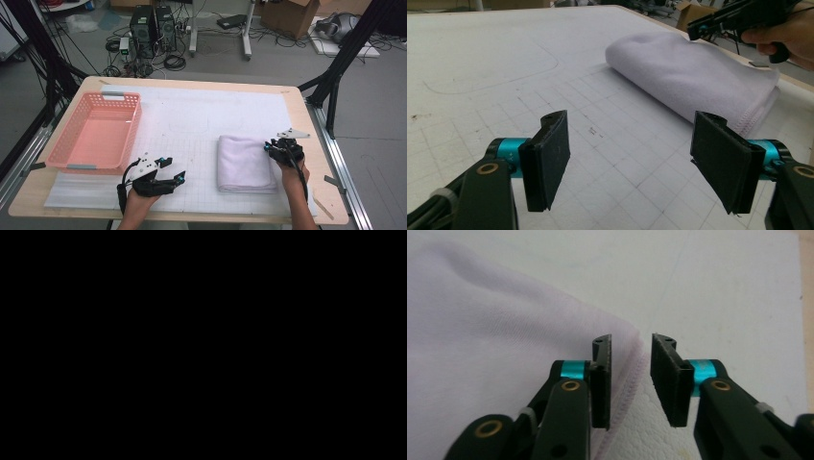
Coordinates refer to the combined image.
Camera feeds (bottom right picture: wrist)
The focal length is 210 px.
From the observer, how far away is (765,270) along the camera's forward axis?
0.720 ft

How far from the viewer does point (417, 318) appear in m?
0.154

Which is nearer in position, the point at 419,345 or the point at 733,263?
the point at 419,345

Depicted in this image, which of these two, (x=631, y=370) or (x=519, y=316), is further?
(x=519, y=316)

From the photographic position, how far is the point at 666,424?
12.9 cm

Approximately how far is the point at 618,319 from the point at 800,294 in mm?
186

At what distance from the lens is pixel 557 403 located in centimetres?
6.1

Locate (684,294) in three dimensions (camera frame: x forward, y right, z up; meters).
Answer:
(0.190, 0.068, 0.046)

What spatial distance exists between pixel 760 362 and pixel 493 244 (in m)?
0.261

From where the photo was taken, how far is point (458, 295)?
16.8cm

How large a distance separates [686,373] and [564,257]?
17.6 centimetres

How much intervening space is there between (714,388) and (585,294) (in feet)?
0.452

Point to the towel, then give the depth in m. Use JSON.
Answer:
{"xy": [504, 349], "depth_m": 0.150}

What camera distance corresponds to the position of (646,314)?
0.173 m

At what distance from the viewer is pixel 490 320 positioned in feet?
0.530

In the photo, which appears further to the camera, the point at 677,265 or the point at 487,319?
the point at 677,265

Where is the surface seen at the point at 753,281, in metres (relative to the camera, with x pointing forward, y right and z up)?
(0.207, 0.144, 0.063)

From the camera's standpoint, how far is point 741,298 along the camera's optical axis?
194mm
